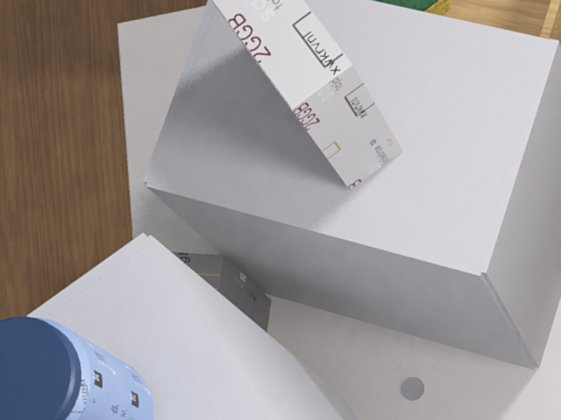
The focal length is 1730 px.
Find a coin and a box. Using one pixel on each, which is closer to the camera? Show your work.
Coin: at (412, 388), depth ≈ 180.8 cm
Box: at (315, 83), depth ≈ 127.9 cm
Depths: 127.9 < 180.8
Closer: box
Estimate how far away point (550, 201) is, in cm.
160.5
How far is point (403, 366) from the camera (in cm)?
181.9
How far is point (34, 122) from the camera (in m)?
2.984
